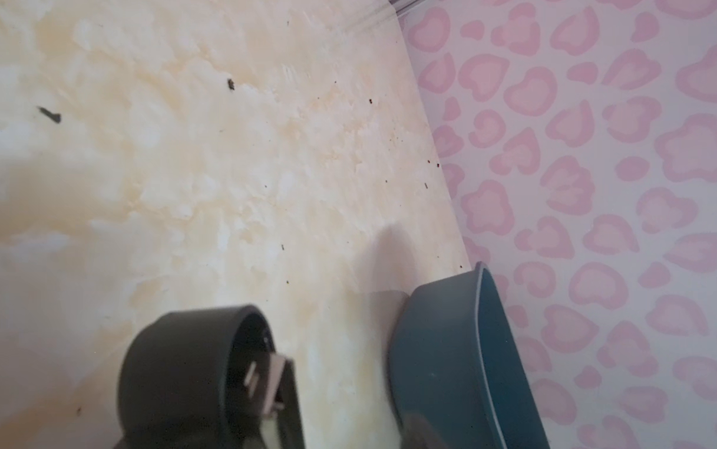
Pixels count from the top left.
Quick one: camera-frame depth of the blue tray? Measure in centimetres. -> I'd estimate 26.4 cm.
